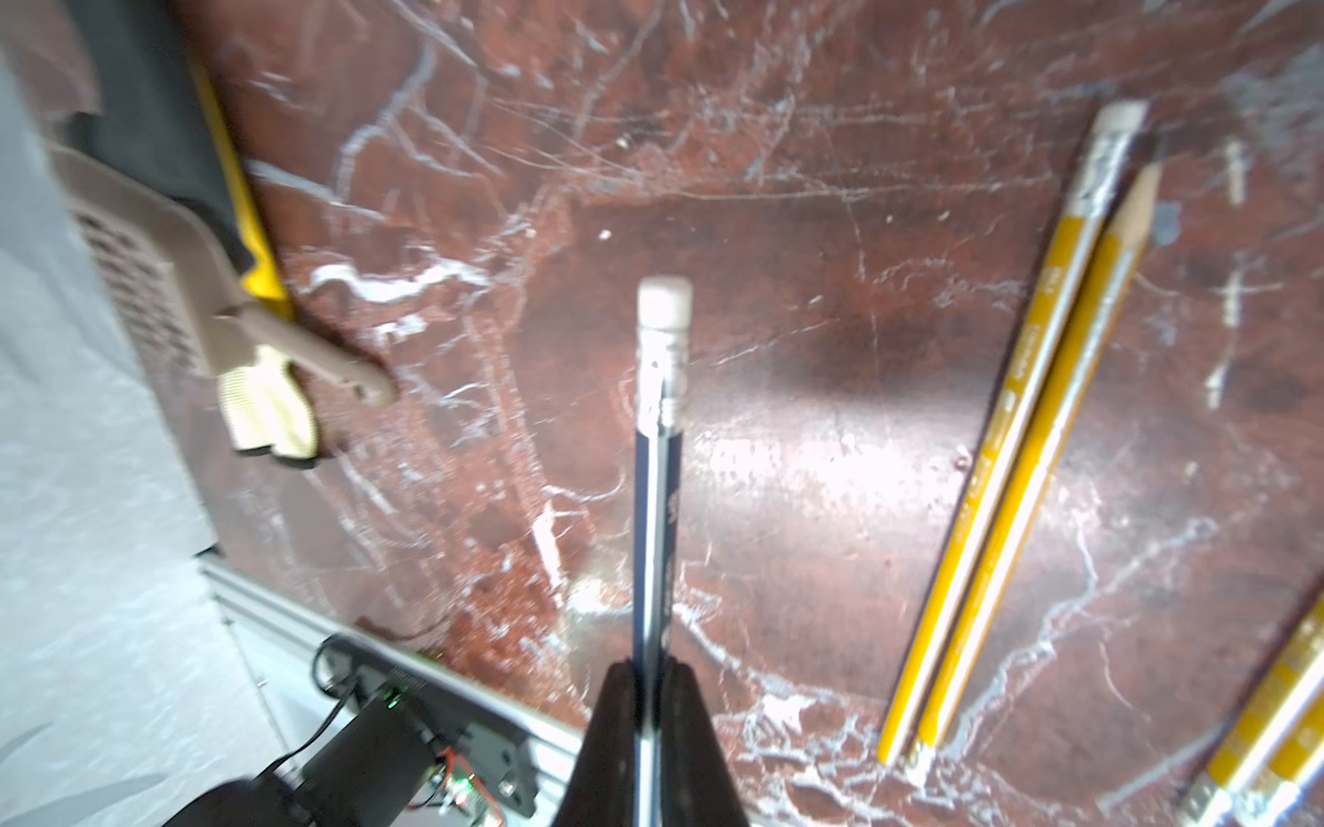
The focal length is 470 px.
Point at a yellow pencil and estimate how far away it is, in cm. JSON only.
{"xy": [1119, 118], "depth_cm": 9.3}
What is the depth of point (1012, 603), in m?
0.14
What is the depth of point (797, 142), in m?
0.12
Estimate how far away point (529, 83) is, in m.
0.15
